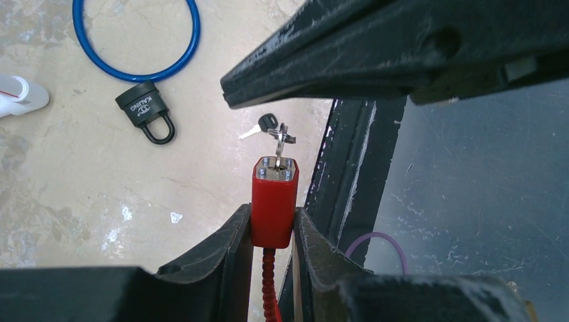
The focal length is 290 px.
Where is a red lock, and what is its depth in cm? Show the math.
Location: (275, 179)
Endpoints: (252, 200), (295, 204)
Apparent size = √((295 - 252)² + (204 - 200)²) = 43 px
Real size ≈ 1.7 cm
Depth = focal length × real size / apparent size = 290 × 1.7 / 43 = 11.5 cm
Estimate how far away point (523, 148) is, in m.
0.48
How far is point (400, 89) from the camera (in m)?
0.12
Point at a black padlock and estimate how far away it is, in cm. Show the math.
Location: (141, 103)
Endpoints: (131, 88), (168, 142)
Apparent size = √((168 - 131)² + (142 - 88)²) = 65 px
Real size ≈ 8.8 cm
Depth = focal length × real size / apparent size = 290 × 8.8 / 65 = 39.3 cm
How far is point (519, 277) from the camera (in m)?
0.47
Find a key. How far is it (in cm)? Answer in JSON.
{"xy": [257, 129], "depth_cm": 44.2}
